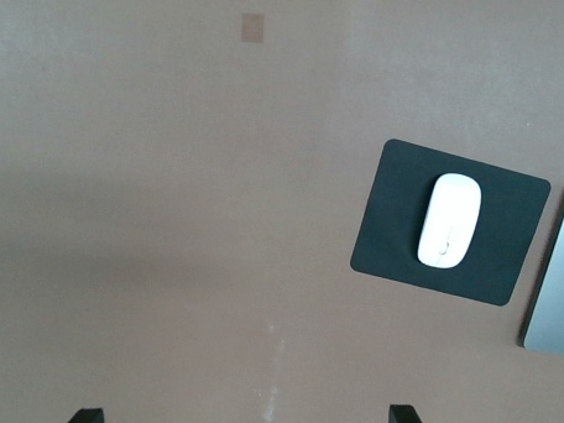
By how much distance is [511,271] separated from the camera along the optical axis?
0.586 metres

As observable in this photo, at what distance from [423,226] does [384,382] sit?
212 mm

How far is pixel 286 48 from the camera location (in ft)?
1.759

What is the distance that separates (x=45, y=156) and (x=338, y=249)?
0.357m

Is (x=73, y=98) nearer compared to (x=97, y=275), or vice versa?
(x=73, y=98)

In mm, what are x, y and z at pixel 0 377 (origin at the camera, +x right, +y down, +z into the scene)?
(-359, 212, 595)

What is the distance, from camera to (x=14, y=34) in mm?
527

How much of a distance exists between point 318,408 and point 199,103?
16.11 inches

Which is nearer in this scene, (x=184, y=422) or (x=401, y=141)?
(x=401, y=141)

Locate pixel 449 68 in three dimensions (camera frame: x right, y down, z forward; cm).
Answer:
(18.8, -16.0, 54.4)

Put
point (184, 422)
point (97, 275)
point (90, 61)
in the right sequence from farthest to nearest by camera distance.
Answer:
point (184, 422) > point (97, 275) > point (90, 61)

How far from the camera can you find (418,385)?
61.0cm

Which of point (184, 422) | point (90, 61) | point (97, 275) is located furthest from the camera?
point (184, 422)

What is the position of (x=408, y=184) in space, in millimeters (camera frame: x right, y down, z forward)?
(149, -31, 565)

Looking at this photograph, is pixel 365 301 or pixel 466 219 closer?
pixel 466 219

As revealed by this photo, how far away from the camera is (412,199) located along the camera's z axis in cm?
56.8

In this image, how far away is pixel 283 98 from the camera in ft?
1.788

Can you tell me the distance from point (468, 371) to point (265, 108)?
1.373 feet

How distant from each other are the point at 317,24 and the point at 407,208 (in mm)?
232

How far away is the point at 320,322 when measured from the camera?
0.592 meters

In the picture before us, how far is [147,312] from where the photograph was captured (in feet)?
1.918

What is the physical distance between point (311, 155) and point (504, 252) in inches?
10.43

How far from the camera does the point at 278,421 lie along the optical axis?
2.017 ft
